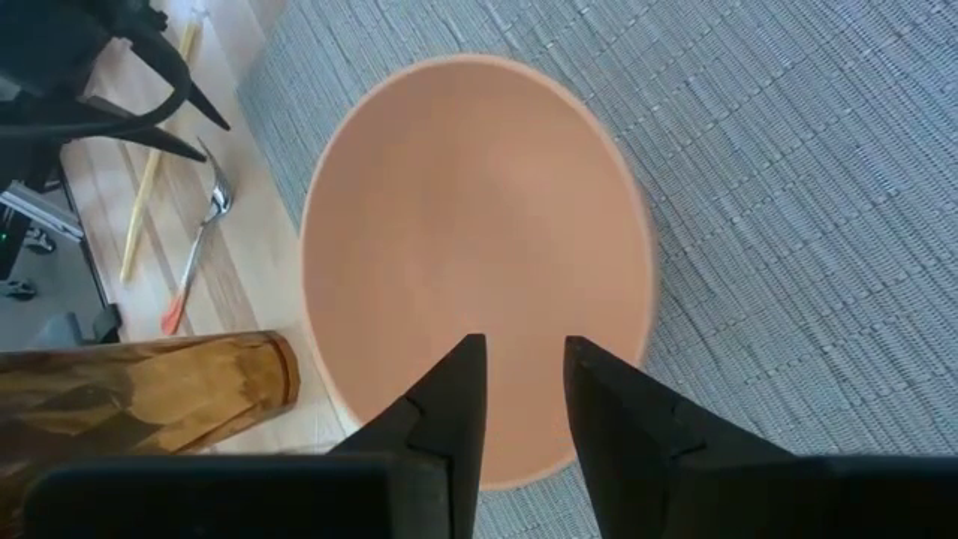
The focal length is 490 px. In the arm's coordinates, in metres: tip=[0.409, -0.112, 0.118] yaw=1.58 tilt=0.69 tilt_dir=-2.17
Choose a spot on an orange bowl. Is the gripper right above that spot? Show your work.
Orange bowl: pixel (476, 225)
Going straight down, the gripper lands at: (660, 318)
Offset right in the image ≈ -0.080 m
Offset up in the image ≈ 0.043 m
Image right, in the arm's axes = (cos(yaw), sin(yaw)) = (cos(1.58), sin(1.58)) = (-0.009, 1.000)
Image up, in the arm's axes = (-sin(yaw), cos(yaw)) = (-1.000, -0.009)
Move = offset right * image right + offset up * image up = -0.080 * (-0.009, 1.000) + 0.043 * (-1.000, -0.009) = (-0.042, -0.080) m
Target = tip + move = (0.409, -0.112) + (-0.042, -0.080) = (0.367, -0.192) m
Distance to move = sqrt((-0.042)^2 + (-0.080)^2) = 0.090 m
Lined up (within 0.02 m)? 0.090 >= 0.02, so no
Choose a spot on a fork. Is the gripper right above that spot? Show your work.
Fork: pixel (220, 201)
Going straight down, the gripper lands at: (660, 318)
Offset right in the image ≈ -0.350 m
Offset up in the image ≈ 0.080 m
Image right, in the arm's axes = (cos(yaw), sin(yaw)) = (cos(1.58), sin(1.58)) = (-0.009, 1.000)
Image up, in the arm's axes = (-sin(yaw), cos(yaw)) = (-1.000, -0.009)
Move = offset right * image right + offset up * image up = -0.350 * (-0.009, 1.000) + 0.080 * (-1.000, -0.009) = (-0.077, -0.351) m
Target = tip + move = (0.409, -0.112) + (-0.077, -0.351) = (0.332, -0.463) m
Distance to move = sqrt((-0.077)^2 + (-0.351)^2) = 0.359 m
Lined up (within 0.02 m)? 0.359 >= 0.02, so no
